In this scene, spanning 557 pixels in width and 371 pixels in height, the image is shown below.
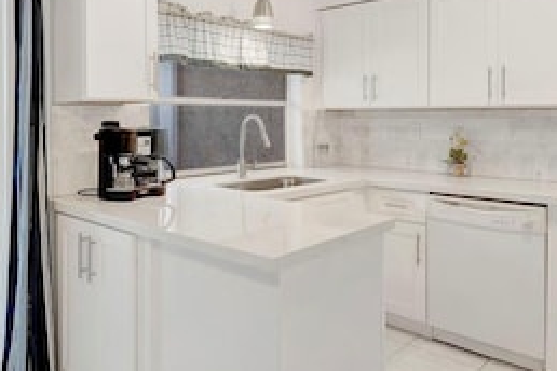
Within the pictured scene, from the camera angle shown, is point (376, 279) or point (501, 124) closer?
point (376, 279)

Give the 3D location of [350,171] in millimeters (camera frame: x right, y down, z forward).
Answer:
(536, -140, 3666)

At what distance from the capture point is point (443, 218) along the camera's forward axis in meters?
2.91

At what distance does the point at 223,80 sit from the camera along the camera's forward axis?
338cm

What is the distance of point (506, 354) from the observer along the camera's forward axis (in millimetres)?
2821

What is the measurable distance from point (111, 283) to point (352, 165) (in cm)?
243

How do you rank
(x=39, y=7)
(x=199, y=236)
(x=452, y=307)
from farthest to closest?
(x=452, y=307)
(x=39, y=7)
(x=199, y=236)

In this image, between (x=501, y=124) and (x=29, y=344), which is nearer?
(x=29, y=344)

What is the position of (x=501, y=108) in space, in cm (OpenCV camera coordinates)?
(149, -54, 323)

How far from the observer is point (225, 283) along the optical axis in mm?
1556

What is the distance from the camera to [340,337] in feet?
5.42

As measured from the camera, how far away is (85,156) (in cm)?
258

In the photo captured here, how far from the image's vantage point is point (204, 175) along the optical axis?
3.34m

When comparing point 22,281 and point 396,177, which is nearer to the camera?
point 22,281

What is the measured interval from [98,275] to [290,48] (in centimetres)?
222

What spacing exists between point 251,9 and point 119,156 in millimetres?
1559

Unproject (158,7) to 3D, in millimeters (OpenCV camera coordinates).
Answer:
(-703, -1058, 2719)

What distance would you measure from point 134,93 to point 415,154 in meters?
2.19

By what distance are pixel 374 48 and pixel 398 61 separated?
0.23 meters

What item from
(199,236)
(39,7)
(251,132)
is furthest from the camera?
(251,132)

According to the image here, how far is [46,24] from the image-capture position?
2.31 m

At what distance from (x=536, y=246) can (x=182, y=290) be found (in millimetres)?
1875

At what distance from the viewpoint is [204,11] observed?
9.83 feet
